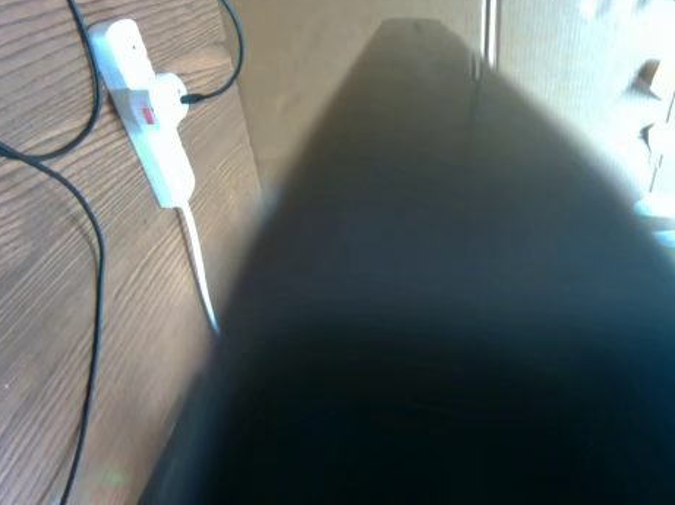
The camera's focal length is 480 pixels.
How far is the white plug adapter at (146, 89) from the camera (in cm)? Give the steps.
Actual span ~ 20.0 cm
Edges: (115, 20), (193, 191)
Span in pixels = sqrt((193 - 115)**2 + (191 - 20)**2) = 188 px
Depth = focal length * actual span / span in pixels = 480 * 20.0 / 188 = 51.1 cm
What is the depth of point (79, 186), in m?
0.431
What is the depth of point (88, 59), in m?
0.449
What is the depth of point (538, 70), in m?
0.792
